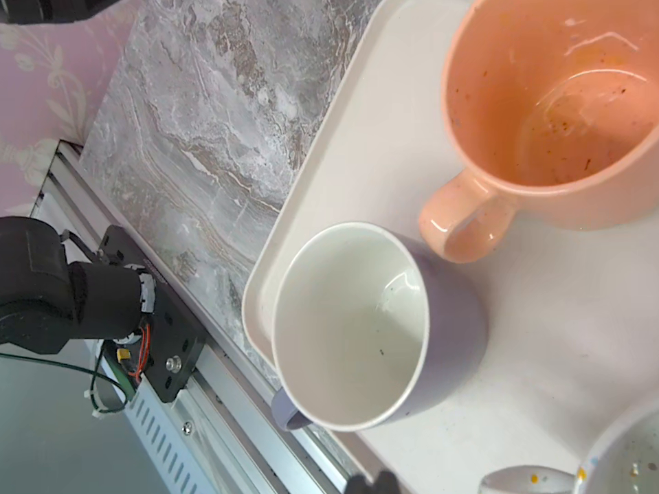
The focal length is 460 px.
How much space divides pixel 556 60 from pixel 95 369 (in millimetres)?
491

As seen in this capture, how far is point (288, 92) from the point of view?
15.27 inches

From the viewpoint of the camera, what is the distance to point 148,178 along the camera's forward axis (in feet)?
1.651

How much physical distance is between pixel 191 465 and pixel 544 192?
35.0cm

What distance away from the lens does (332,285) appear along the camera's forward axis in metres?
0.259

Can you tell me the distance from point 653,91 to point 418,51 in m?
0.148

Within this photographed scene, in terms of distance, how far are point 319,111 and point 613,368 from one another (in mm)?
259

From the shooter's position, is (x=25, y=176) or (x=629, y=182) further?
(x=25, y=176)

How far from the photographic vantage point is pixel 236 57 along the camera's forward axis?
44.1 centimetres

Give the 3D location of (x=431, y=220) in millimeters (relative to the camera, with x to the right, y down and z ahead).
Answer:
(43, -10, 189)

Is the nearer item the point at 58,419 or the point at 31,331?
the point at 31,331

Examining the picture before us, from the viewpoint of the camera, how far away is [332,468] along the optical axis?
30.9 centimetres

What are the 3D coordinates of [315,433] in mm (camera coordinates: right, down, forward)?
(-7, 119, 320)

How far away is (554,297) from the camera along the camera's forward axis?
0.763 feet

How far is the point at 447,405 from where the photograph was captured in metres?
0.261

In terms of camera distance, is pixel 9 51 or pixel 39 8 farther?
pixel 9 51

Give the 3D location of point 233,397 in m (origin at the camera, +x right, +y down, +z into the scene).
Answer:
(-0.072, 0.111, 0.376)

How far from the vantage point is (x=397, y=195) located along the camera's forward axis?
30.4 cm

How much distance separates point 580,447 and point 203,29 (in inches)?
18.50

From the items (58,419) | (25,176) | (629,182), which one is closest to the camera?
(629,182)

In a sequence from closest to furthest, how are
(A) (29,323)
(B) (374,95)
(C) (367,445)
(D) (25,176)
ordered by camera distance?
(C) (367,445), (B) (374,95), (A) (29,323), (D) (25,176)

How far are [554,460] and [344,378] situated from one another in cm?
11.1

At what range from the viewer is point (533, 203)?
166mm
